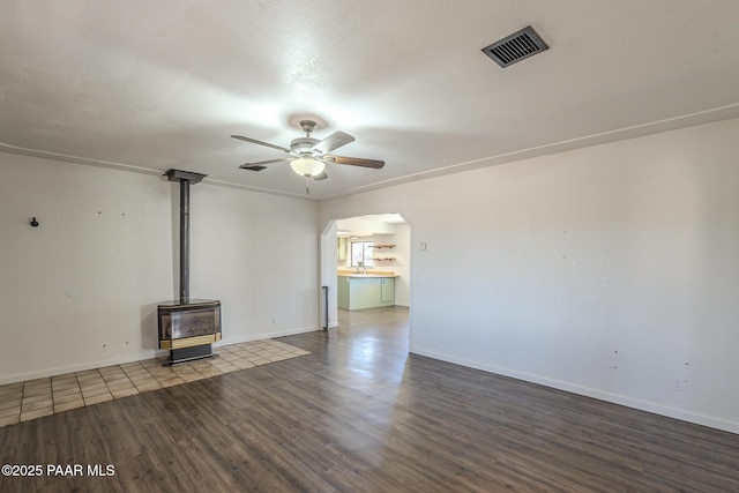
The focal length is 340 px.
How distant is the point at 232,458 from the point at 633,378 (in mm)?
3632

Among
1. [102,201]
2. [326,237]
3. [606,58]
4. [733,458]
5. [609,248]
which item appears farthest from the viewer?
[326,237]

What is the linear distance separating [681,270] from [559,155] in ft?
5.17

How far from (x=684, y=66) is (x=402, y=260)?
8.16 m

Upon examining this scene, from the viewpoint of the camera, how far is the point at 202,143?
352 cm

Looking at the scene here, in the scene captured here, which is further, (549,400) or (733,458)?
(549,400)

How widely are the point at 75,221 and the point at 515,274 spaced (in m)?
5.51

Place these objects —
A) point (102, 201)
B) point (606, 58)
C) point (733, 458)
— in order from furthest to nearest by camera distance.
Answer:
point (102, 201) → point (733, 458) → point (606, 58)

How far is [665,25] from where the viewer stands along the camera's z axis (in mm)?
1727

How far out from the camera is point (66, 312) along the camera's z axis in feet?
13.8

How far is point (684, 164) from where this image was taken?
3.06 meters

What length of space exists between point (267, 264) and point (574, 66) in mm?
5310

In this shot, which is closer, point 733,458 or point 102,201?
point 733,458

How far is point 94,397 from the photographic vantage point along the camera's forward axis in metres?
3.49

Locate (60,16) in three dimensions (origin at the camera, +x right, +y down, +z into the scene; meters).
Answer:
(-1.52, -1.13, 1.67)

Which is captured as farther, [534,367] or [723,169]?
[534,367]

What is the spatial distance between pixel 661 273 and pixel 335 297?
5258mm

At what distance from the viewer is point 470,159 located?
13.4ft

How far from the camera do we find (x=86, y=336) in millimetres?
4344

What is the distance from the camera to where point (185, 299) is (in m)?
4.89

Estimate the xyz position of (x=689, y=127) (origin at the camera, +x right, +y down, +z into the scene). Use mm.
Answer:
(2845, -1056, 3023)

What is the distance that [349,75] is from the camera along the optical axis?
219 cm

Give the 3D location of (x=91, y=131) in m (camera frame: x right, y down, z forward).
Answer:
(-2.58, -1.07, 3.17)
